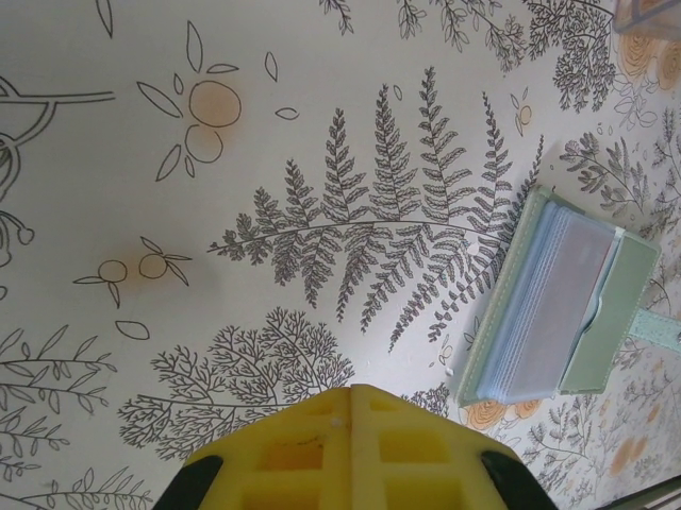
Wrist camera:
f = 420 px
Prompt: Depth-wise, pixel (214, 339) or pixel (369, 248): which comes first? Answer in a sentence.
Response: I'd say pixel (214, 339).

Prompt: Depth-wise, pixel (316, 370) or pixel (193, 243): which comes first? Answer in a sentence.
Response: I'd say pixel (193, 243).

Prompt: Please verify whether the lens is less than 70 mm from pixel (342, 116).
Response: nope

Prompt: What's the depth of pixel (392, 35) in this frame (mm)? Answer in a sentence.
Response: I'd estimate 124 mm.

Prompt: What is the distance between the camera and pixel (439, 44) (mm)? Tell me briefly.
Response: Roughly 134 mm from the viewpoint.

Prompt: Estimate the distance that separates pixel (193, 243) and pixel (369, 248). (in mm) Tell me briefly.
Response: approx 59 mm

